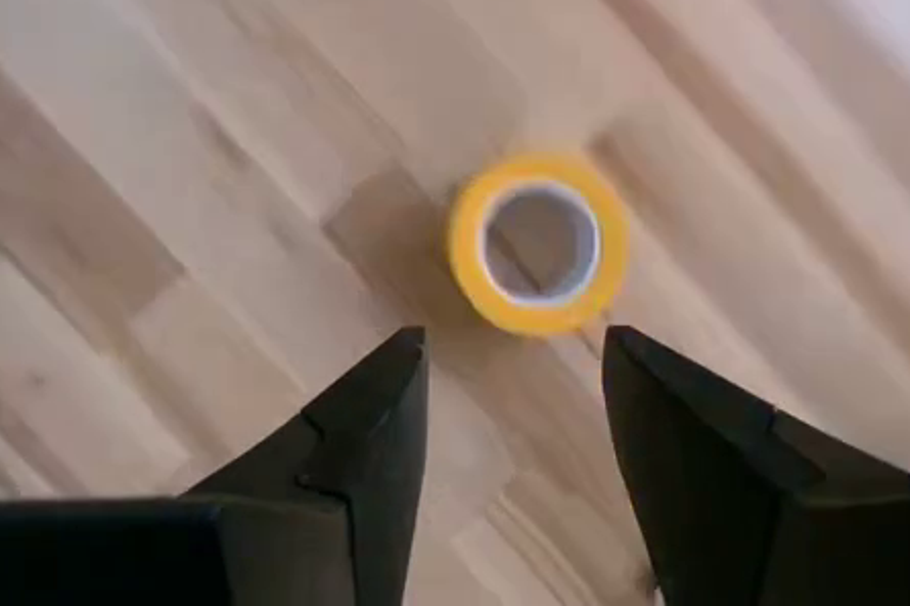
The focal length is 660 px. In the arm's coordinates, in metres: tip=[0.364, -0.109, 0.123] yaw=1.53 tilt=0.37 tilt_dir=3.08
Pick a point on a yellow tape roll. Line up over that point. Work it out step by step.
Yellow tape roll: at (538, 244)
Where the gripper would land: (490, 297)
Error right in the picture ≈ 0.019 m
Error up in the picture ≈ 0.018 m
Picture right, in the arm's axes = (cos(yaw), sin(yaw)) = (cos(1.53), sin(1.53)) = (0.041, 0.999)
Picture up, in the arm's axes = (-sin(yaw), cos(yaw)) = (-0.999, 0.041)
Move = error right × picture right + error up × picture up = 0.019 × (0.041, 0.999) + 0.018 × (-0.999, 0.041) = (-0.017, 0.020) m
Goal = tip + move = (0.364, -0.109) + (-0.017, 0.020) = (0.347, -0.089) m
Length of the move = √((-0.017)² + 0.020²) = 0.026 m
Already lined up (within 0.02 m)? 0.026 ≥ 0.02, so no
